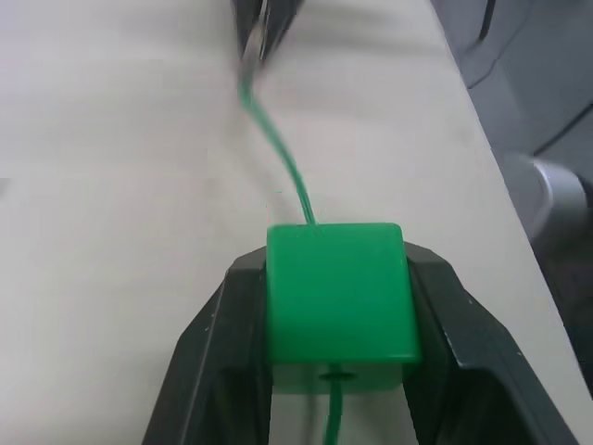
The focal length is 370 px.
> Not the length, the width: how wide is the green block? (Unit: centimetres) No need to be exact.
3 cm.
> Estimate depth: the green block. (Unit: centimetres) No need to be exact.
7 cm.
